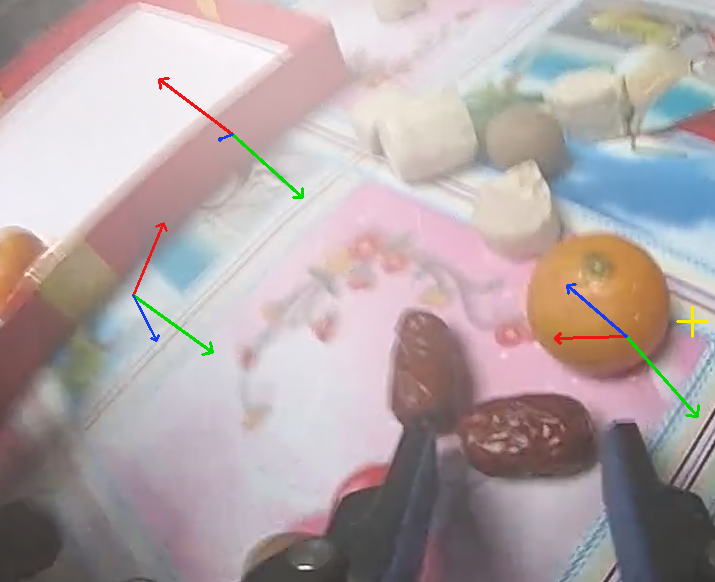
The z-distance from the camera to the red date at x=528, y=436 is 12 cm.
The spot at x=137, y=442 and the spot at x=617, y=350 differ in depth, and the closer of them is the spot at x=617, y=350.
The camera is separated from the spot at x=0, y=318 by 18 cm.
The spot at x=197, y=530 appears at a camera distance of 14 cm.
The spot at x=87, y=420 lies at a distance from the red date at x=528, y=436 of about 14 cm.
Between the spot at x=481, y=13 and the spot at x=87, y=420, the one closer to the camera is the spot at x=87, y=420.
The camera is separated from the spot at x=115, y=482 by 16 cm.
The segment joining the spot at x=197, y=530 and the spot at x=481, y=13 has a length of 24 cm.
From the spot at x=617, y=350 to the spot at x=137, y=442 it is 14 cm.
